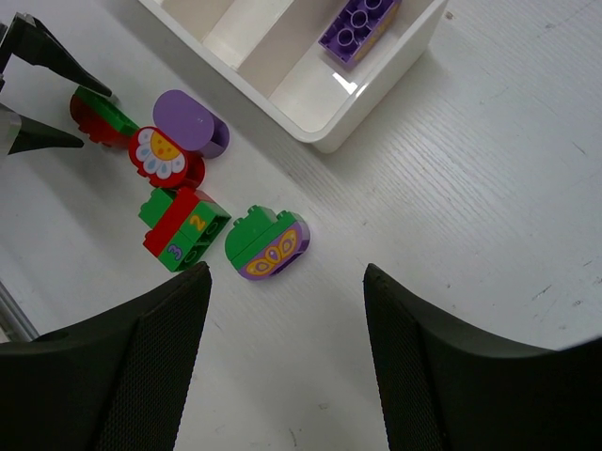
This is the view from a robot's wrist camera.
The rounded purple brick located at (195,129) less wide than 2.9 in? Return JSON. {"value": true}
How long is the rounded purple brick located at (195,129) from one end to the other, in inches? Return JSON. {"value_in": 2.7}
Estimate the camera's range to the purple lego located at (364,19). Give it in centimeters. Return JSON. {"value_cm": 28.9}
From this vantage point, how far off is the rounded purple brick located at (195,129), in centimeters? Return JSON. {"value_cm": 30.7}
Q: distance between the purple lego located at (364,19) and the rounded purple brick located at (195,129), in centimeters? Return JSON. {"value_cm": 16.2}
